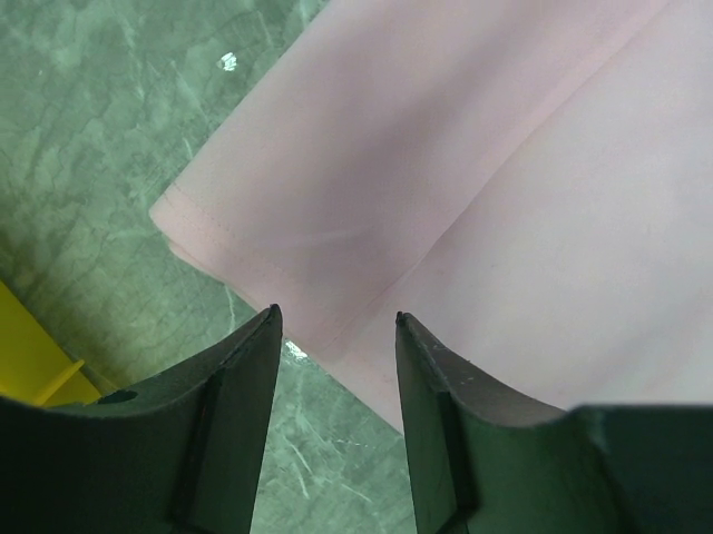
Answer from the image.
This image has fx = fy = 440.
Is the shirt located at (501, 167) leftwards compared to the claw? no
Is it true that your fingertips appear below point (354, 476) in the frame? no
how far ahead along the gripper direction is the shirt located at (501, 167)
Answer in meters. 0.071
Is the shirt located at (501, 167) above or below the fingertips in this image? above
